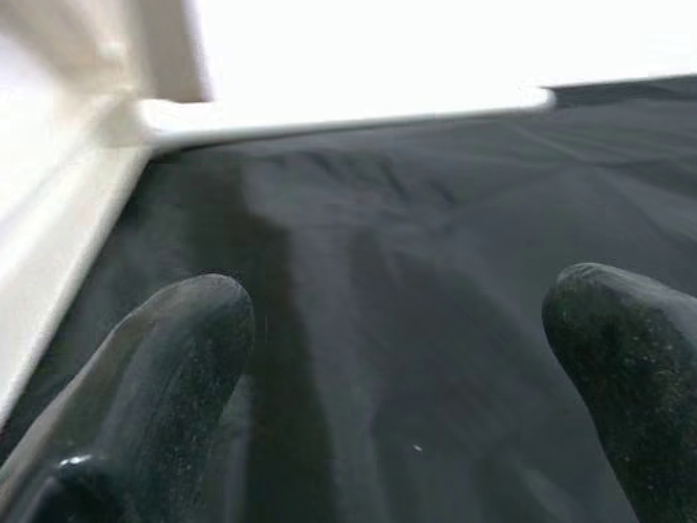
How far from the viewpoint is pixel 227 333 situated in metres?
0.087

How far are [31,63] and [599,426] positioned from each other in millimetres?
315

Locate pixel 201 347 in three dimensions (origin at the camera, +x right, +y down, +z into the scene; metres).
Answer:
(-0.021, 0.012, 0.076)

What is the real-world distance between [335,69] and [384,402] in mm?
468

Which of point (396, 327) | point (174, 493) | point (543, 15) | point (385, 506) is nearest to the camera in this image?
point (174, 493)

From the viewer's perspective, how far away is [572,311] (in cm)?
9.2

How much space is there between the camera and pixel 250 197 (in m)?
0.378

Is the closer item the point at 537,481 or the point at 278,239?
the point at 537,481

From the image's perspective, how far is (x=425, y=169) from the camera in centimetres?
41.2

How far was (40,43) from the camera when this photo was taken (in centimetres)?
29.3

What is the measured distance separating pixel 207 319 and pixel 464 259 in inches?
9.00

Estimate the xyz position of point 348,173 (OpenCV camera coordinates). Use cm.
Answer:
(0.0, -6.6, 40.5)

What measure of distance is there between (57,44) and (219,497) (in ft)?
0.897

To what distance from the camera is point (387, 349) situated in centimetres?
23.3

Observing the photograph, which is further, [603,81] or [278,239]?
[603,81]

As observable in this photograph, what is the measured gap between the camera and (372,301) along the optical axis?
0.865ft

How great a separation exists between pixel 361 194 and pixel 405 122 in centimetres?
17.1

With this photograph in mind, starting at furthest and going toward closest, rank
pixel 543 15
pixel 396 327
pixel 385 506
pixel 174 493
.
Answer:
pixel 543 15 > pixel 396 327 > pixel 385 506 > pixel 174 493

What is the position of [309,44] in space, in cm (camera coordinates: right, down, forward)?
(-4.1, -23.2, 57.9)

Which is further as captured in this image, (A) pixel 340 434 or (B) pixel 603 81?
(B) pixel 603 81

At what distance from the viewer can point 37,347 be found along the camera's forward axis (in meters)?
0.245

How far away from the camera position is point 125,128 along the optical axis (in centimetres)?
40.1

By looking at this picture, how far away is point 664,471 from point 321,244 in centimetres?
25.8
